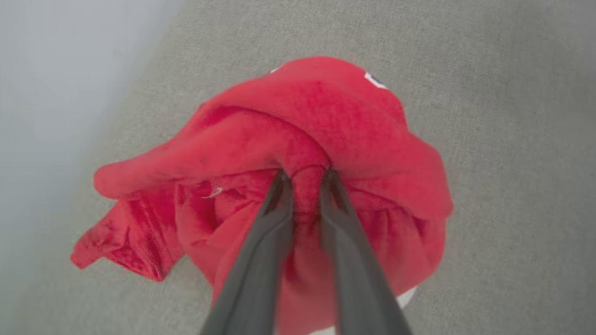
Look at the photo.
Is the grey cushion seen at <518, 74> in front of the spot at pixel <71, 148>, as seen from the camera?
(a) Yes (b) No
(a)
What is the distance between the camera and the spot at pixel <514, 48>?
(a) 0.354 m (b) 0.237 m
(b)
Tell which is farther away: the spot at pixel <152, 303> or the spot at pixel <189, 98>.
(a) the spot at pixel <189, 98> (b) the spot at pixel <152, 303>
(a)
